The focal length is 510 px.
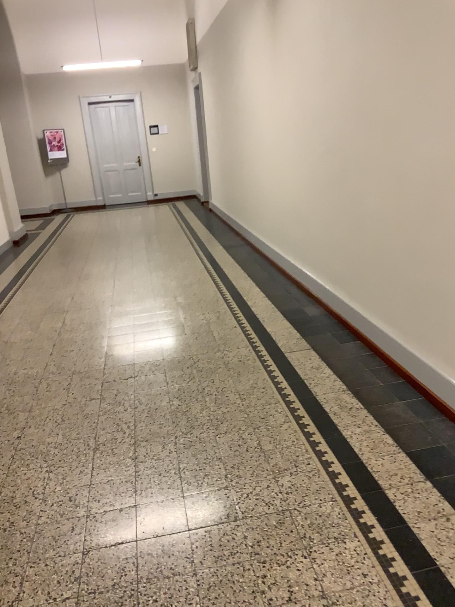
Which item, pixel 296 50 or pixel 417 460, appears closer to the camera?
pixel 417 460

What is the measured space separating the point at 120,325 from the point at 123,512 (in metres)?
2.23

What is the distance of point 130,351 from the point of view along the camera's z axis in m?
3.64

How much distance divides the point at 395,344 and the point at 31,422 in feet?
7.10

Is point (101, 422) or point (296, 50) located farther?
point (296, 50)

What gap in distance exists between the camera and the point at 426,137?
2447 mm

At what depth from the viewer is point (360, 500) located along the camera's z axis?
2.02 meters

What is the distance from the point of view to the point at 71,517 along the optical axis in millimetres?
2066

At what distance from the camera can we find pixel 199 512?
2.03 m

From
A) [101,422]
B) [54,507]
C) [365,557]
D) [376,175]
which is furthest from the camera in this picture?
[376,175]

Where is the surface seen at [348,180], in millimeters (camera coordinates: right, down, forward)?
(825, -789, 3422)

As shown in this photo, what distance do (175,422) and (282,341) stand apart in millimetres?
1159

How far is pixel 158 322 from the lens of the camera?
13.6 feet

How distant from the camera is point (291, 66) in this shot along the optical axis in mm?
4316

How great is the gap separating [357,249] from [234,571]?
2.29 meters

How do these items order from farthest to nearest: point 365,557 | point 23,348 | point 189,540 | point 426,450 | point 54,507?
point 23,348 > point 426,450 > point 54,507 > point 189,540 > point 365,557

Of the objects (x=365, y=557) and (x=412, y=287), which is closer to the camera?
(x=365, y=557)

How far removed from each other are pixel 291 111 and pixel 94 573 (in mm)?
3844

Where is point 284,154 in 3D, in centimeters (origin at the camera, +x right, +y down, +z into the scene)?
(54, -134, 475)

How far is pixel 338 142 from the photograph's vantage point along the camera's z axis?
3.49m

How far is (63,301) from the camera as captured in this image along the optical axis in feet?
16.1

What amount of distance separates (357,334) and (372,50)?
5.92 feet

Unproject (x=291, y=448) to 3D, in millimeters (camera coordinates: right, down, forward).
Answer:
(307, 714, 2387)
